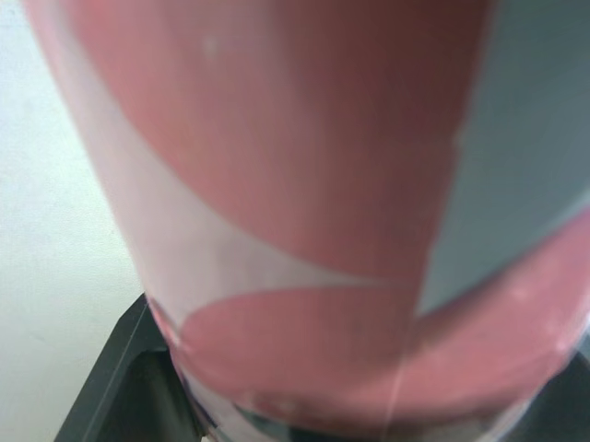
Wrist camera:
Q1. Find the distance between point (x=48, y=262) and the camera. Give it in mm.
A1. 114

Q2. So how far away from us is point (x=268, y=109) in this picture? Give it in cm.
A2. 6.7

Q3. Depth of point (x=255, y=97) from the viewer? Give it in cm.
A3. 6.7

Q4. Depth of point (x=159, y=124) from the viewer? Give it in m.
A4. 0.078

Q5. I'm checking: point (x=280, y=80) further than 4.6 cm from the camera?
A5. yes

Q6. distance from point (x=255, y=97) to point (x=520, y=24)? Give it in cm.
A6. 4.9

